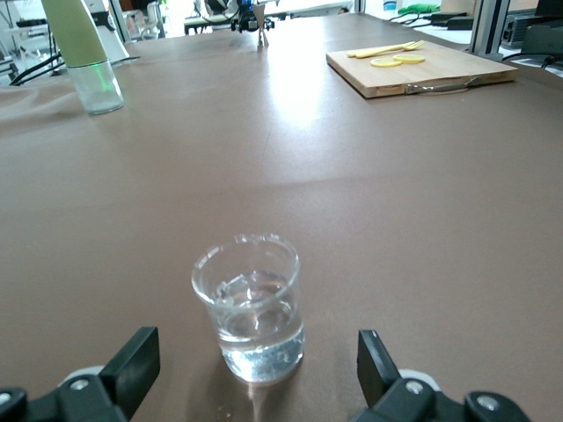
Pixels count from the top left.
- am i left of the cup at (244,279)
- no
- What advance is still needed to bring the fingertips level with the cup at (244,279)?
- Around 4.8 cm to go.
